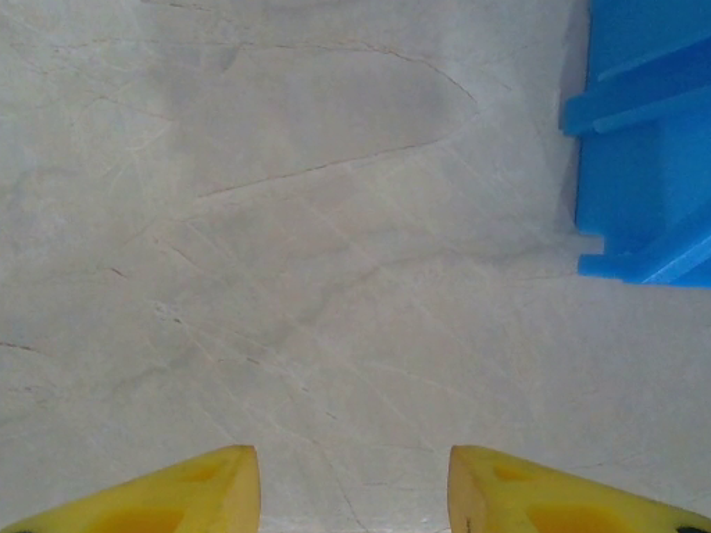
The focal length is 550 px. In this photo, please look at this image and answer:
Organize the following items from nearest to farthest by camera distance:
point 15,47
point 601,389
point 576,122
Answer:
point 15,47, point 576,122, point 601,389

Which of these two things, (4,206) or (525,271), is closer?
(4,206)

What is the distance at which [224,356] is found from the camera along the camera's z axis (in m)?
0.207

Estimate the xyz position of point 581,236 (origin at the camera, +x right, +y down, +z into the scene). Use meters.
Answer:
(0.099, -0.013, 0.241)

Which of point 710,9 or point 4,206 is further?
point 4,206

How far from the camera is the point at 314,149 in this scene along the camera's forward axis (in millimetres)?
211

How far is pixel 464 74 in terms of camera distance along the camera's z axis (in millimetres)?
224

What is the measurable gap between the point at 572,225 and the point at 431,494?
0.132 meters

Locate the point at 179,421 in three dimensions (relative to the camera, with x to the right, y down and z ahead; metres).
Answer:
(-0.066, 0.058, 0.204)

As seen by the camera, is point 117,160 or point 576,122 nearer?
point 117,160

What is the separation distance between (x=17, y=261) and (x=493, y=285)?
0.183 m

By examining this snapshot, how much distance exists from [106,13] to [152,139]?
4.6cm

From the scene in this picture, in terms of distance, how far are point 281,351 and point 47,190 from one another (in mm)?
102

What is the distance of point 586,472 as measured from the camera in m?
0.249

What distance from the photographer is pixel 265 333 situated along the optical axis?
21.0 centimetres

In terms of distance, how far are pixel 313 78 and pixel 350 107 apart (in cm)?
1.8

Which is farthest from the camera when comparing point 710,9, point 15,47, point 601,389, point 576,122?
point 601,389

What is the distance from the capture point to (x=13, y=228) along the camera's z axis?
0.187 meters

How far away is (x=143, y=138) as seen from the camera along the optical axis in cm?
19.6

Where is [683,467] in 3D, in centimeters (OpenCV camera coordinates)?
(15.9, 9.7, 26.2)

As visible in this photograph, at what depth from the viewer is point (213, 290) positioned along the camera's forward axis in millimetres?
204

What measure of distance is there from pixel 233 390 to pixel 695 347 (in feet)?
0.706

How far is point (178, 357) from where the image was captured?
20.3cm
